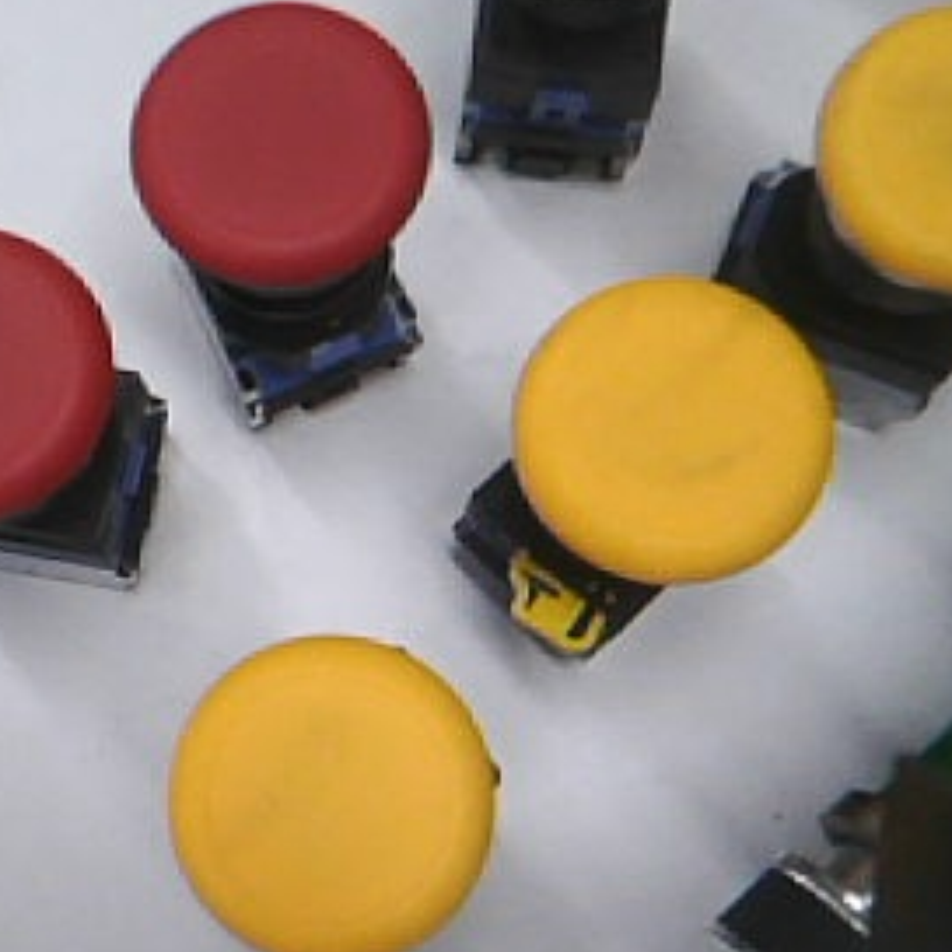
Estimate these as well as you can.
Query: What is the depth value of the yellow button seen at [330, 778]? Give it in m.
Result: 0.197
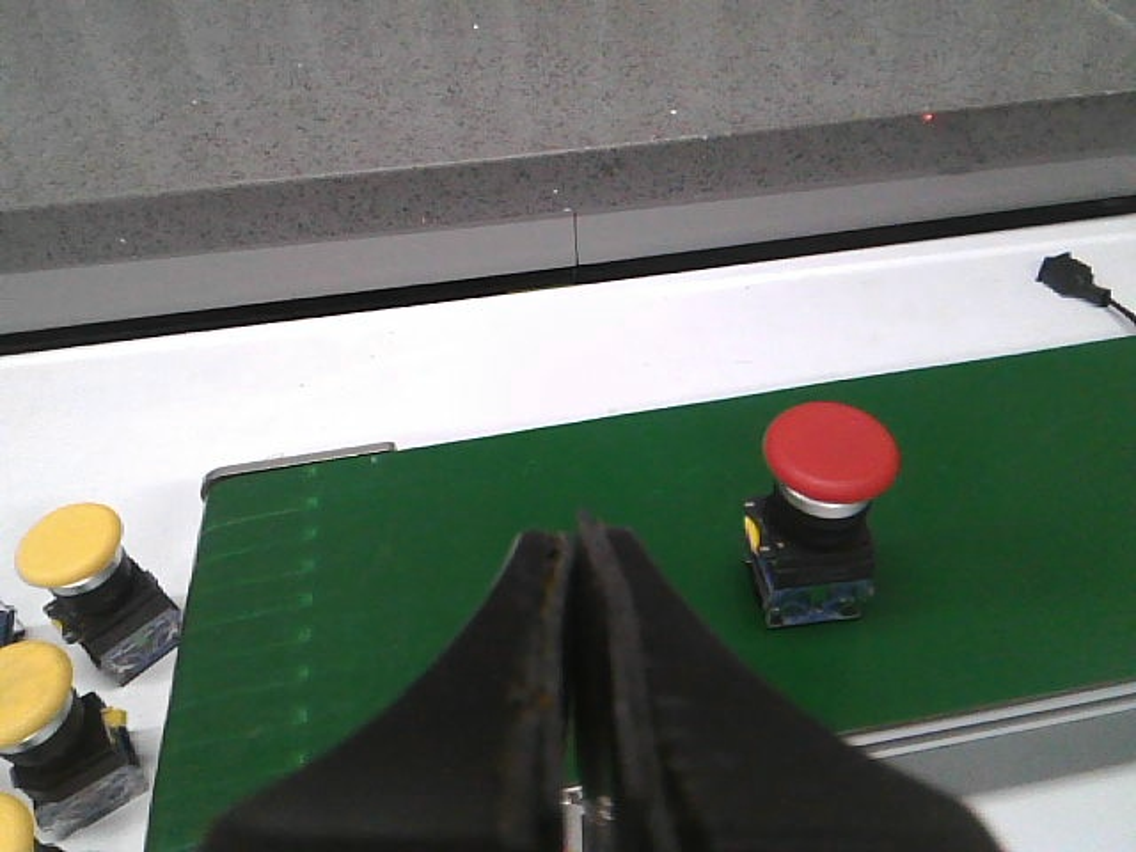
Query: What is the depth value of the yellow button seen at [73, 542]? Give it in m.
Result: 0.332
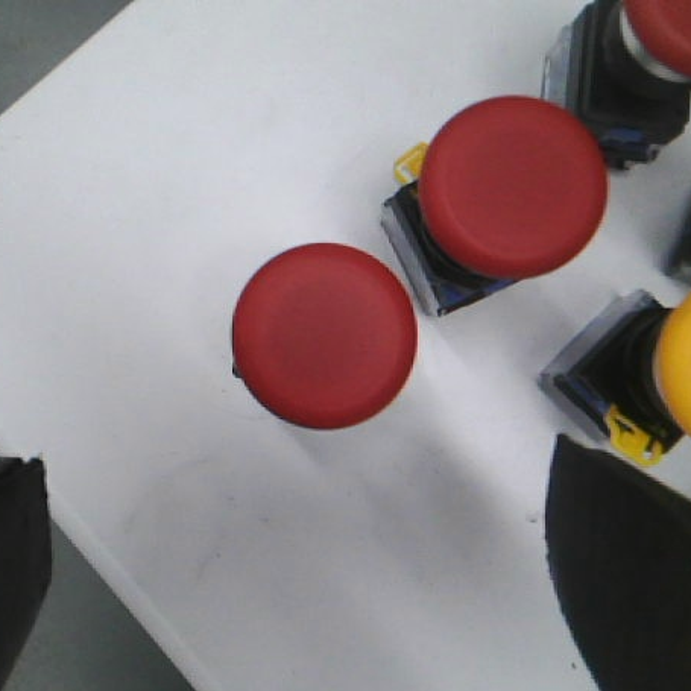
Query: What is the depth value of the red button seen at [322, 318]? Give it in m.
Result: 0.153
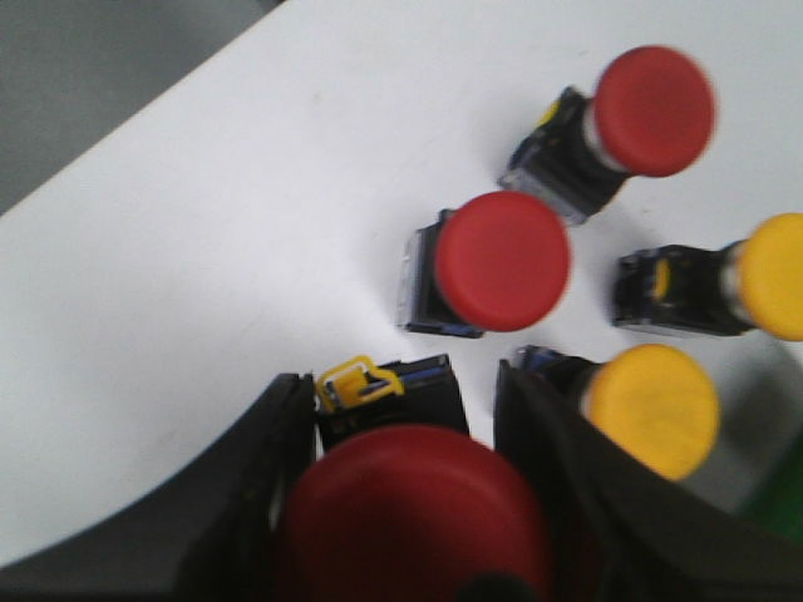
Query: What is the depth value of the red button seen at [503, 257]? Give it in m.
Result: 0.163
